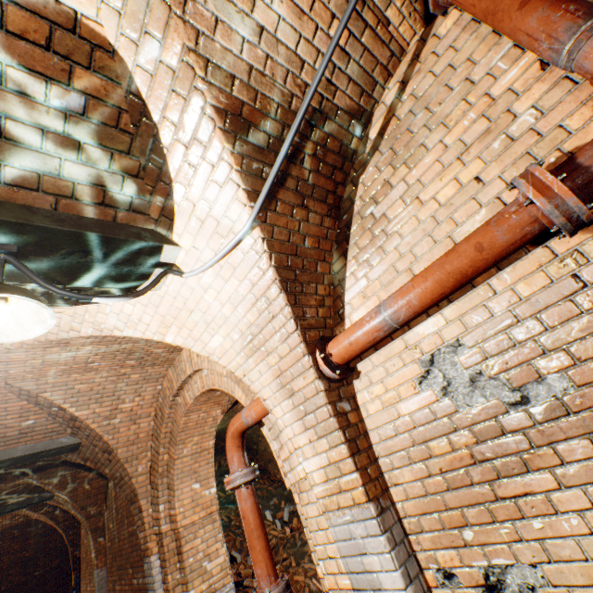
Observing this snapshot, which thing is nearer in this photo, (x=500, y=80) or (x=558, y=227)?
(x=558, y=227)

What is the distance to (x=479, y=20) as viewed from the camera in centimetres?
172

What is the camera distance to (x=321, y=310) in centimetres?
242

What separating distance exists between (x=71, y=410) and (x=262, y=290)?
13.7ft

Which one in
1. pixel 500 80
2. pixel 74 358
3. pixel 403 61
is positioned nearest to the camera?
pixel 500 80

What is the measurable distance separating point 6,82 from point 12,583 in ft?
51.3

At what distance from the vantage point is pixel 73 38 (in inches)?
54.6

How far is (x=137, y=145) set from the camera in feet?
5.88

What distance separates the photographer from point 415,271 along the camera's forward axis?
6.55ft

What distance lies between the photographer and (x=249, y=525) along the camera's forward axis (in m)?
2.95

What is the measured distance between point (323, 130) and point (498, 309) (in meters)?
1.64

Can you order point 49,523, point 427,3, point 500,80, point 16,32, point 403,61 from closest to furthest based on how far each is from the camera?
point 16,32, point 500,80, point 427,3, point 403,61, point 49,523

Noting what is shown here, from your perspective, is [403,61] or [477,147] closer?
[477,147]

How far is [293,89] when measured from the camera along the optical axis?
1.87m

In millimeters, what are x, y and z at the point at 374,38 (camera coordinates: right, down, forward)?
(515, -1696, 1949)

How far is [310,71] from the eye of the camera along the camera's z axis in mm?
1876

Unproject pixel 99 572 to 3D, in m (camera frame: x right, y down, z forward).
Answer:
(-5.16, 7.22, 7.77)

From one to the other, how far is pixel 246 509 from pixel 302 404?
62.6 inches

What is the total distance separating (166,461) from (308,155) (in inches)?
213

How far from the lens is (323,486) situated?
2205 millimetres

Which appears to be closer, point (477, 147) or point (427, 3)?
point (477, 147)

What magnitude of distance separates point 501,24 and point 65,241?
2.77 m

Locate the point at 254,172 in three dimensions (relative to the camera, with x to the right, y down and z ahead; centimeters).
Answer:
(-27, -80, 192)
